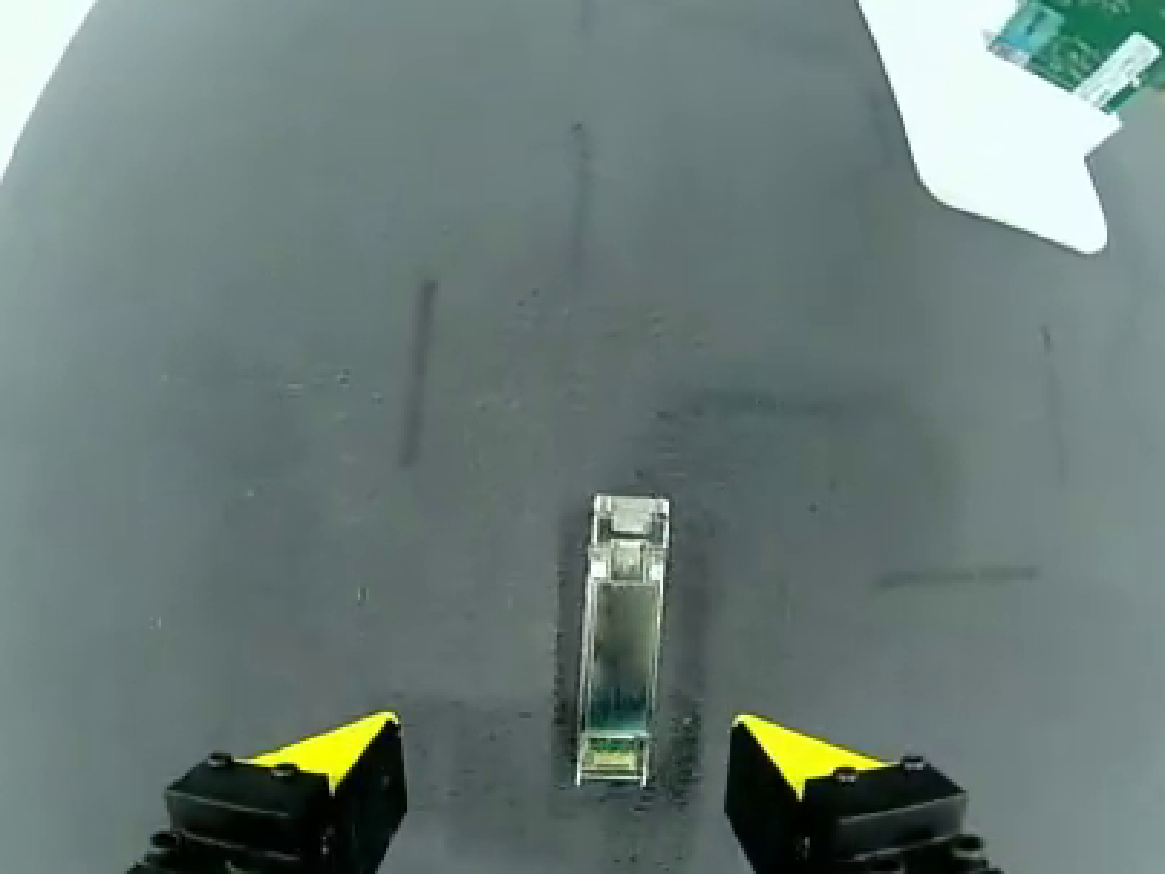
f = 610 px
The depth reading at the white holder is 13.8 cm.
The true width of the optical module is 1.5 cm.
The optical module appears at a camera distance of 11.5 cm.
